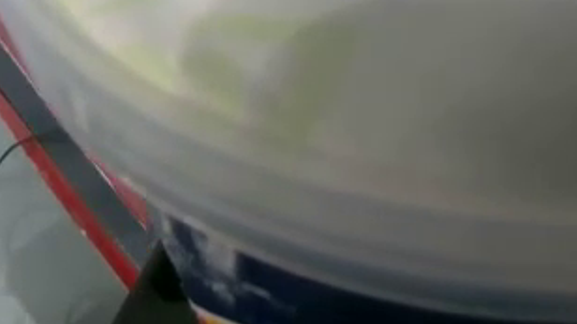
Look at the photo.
- I need to know if pixel (87, 272) is closer than 95 inches to the camera. Yes or no?
- Yes.
- Determine whether pixel (66, 323) is located at a distance greater than 70 inches from the camera. Yes or no?
- No.
- How far from the camera would you say pixel (38, 210) is in inches?
- The camera is 45.2 inches from pixel (38, 210).
- Can you tell how far pixel (47, 248) is from the camera in inches?
- Looks like 44.2 inches.
